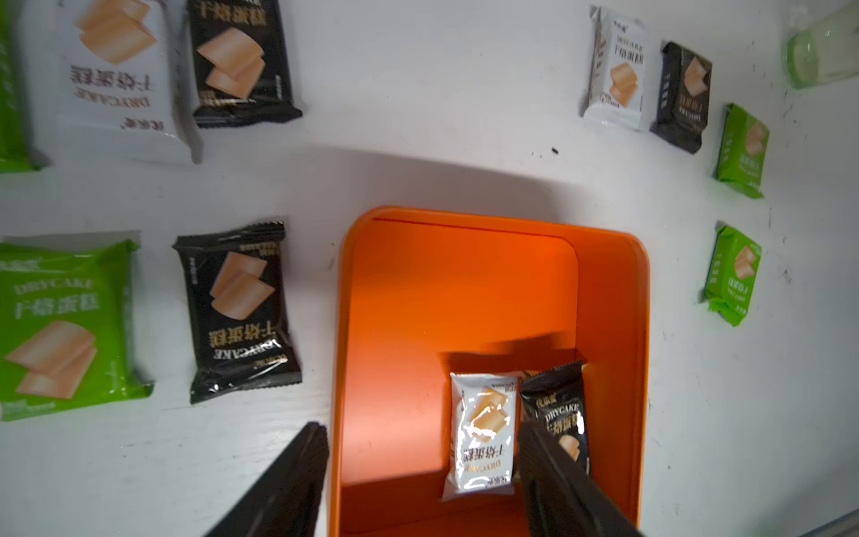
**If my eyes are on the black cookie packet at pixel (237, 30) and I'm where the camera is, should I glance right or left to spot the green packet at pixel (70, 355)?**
Left.

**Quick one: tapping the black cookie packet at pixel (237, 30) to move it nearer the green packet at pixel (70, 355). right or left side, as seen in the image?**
Right.

